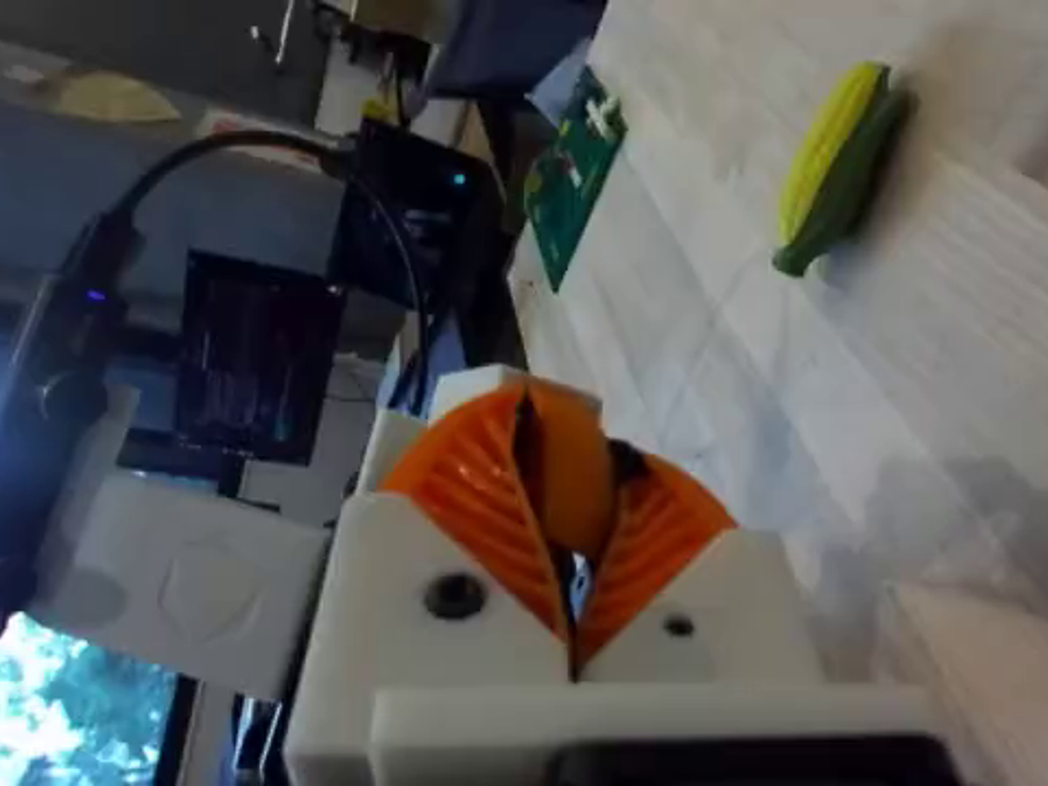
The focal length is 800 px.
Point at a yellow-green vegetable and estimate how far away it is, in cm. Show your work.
Pixel: (837, 151)
Opposite edges: (792, 275), (881, 63)
Size in the image = √((881 - 792)² + (275 - 63)²) = 230 px
Physical size ≈ 9.1 cm
Distance from the camera = focal length × physical size / size in the image = 800 × 9.1 / 230 = 31.7 cm
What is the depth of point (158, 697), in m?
3.298
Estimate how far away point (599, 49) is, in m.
0.728
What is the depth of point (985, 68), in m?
0.293
